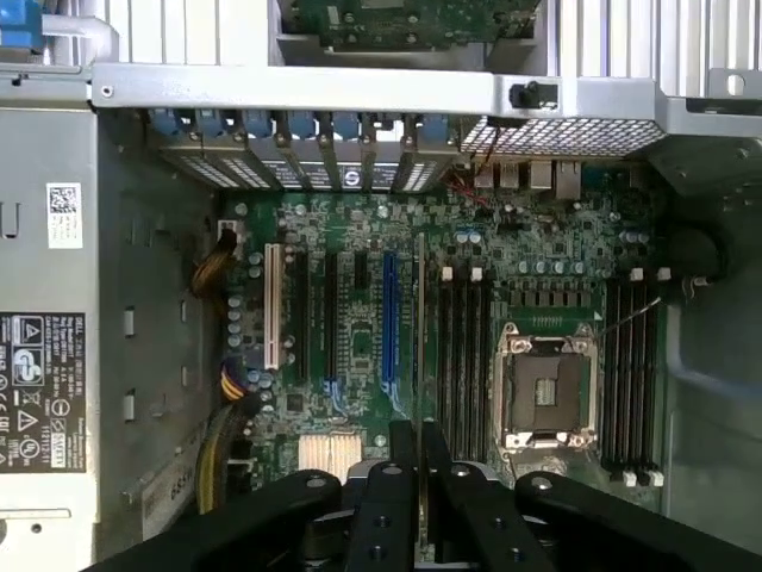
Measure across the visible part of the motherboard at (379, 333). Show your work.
True span ~ 31.1 cm
Edges: (227, 332), (660, 335)
Span in the image = sqrt((660 - 227)**2 + (335 - 332)**2) = 433 px
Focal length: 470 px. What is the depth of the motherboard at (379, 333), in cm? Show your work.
Distance from the camera = focal length * true span / span in the image = 470 * 31.1 / 433 = 33.8 cm
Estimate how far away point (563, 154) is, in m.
0.30
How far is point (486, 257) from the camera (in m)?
0.34
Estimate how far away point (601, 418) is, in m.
0.34
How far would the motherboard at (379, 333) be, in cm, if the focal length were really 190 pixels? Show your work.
Distance from the camera = focal length * true span / span in the image = 190 * 31.1 / 433 = 13.6 cm
